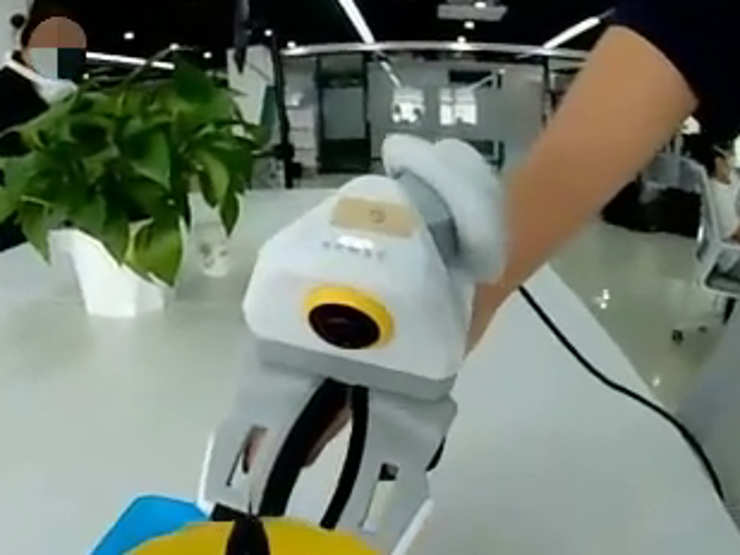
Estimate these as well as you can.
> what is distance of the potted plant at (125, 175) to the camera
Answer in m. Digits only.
0.496
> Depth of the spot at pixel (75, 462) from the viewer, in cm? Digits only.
31.1
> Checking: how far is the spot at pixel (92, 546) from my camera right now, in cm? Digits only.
23.8
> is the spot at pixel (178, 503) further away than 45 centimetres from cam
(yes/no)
no
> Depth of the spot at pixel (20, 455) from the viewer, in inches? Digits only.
12.0
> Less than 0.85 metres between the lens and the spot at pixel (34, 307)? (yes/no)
yes
